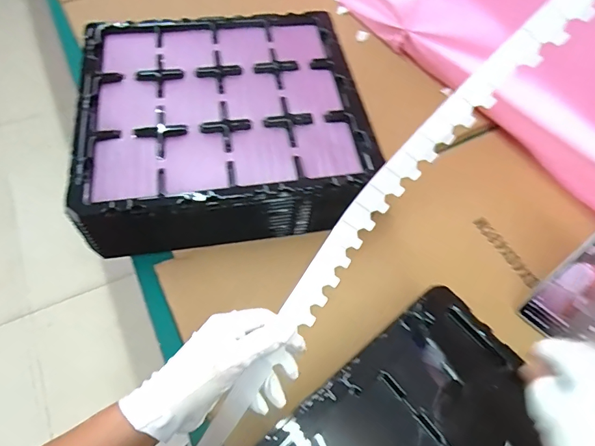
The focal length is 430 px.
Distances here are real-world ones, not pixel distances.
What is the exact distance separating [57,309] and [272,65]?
3.552ft

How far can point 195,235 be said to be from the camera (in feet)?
1.776

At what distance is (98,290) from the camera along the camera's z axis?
4.328 feet

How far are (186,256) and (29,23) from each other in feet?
6.080

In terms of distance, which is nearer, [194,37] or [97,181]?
[97,181]

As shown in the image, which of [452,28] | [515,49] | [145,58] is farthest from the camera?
[452,28]

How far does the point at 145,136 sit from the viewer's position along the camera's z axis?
53.3cm

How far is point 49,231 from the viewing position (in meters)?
1.345

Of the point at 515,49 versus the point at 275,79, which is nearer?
the point at 515,49

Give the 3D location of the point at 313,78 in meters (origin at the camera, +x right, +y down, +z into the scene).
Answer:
(0.023, -0.209, 0.609)

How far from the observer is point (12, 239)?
1320mm

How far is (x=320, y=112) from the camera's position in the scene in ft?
1.884

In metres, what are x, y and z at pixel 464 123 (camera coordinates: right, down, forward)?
(0.137, -0.083, 0.351)

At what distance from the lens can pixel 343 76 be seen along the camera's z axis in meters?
0.618

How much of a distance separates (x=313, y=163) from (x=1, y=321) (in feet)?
4.000

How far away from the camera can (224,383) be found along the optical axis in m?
0.344

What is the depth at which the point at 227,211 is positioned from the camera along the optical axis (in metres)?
0.515

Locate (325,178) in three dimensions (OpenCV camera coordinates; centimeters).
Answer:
(3.4, -5.4, 51.5)

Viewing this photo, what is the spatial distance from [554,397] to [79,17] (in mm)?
928

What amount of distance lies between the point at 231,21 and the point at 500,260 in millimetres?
532

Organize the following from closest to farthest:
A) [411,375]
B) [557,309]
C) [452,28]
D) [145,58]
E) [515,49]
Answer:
[515,49] → [411,375] → [557,309] → [145,58] → [452,28]

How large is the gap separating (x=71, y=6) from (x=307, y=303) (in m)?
0.778

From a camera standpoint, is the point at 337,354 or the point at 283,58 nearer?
the point at 337,354
